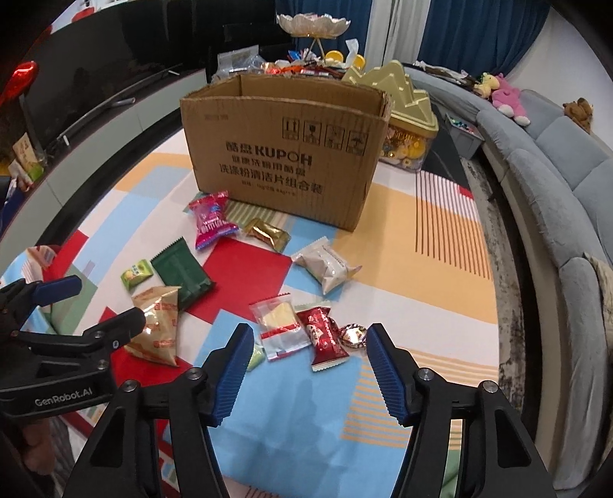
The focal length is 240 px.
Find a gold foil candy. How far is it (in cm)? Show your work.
Pixel: (354, 335)
Opposite edges: (353, 323), (353, 348)
Span in pixels = 348 − 323 = 25 px
Physical span ≈ 2.3 cm
Depth = focal length × physical span ÷ span in pixels = 240 × 2.3 ÷ 25 = 22.1 cm
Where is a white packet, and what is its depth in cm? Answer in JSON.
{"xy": [326, 266], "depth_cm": 23.4}
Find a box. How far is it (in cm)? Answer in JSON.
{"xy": [284, 149], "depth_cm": 21.8}
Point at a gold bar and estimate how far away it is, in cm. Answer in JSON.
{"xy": [266, 233], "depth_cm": 27.2}
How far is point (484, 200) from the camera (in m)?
1.053
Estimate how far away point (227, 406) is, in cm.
7.3
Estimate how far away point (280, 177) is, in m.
0.253
